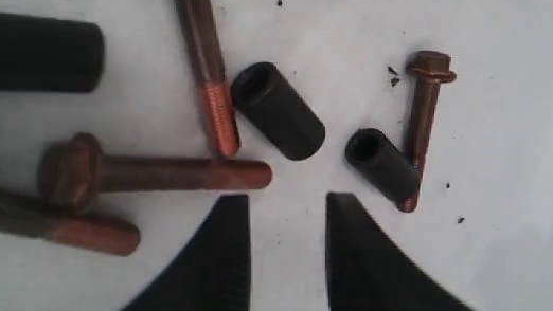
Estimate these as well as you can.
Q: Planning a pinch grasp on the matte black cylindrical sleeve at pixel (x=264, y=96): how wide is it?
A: 17 mm.
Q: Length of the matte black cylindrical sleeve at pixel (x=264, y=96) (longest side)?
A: 37 mm.
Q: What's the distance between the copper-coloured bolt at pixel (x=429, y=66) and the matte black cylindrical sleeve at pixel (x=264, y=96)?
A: 87 mm.
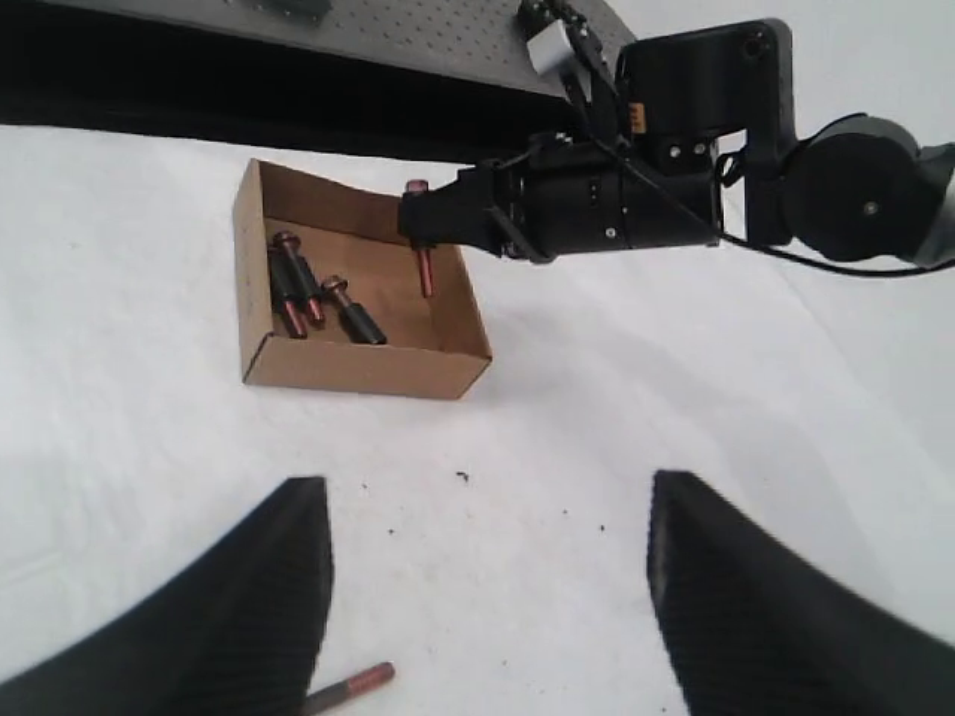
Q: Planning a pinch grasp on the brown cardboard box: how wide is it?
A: 155 mm.
